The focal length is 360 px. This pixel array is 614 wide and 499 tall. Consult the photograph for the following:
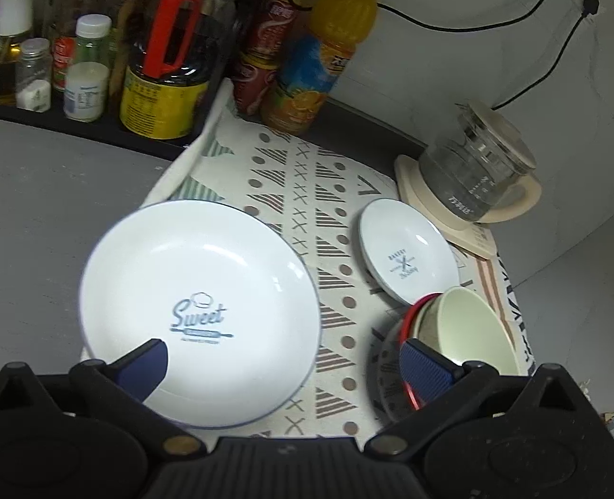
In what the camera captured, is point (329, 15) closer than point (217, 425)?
No

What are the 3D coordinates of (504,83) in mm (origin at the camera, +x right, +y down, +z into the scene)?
(353, -293, 507)

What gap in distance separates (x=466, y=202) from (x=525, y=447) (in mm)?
491

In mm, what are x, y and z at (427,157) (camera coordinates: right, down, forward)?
(189, -143, 520)

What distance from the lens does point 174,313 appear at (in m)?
0.286

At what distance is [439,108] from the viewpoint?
0.565m

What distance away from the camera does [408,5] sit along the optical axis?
1.359 ft

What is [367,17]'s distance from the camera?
14.45 inches

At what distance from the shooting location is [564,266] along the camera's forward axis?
0.941 m

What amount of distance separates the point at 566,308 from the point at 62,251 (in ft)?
4.093

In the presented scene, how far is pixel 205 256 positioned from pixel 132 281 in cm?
7.4

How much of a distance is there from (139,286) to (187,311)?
0.048 m

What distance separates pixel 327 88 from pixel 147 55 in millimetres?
251

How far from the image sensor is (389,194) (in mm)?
538

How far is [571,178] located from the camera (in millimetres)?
683

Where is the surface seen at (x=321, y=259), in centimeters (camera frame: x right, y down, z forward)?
(1.6, 1.2, 40.4)

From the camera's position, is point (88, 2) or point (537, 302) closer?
point (88, 2)

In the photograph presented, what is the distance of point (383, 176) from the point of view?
558mm

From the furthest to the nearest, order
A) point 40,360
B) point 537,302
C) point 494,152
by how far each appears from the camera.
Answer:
point 537,302 → point 494,152 → point 40,360

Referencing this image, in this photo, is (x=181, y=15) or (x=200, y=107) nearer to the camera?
(x=181, y=15)

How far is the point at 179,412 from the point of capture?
22.5cm

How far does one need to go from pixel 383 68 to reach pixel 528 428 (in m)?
0.561

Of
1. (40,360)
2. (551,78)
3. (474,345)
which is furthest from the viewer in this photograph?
(551,78)
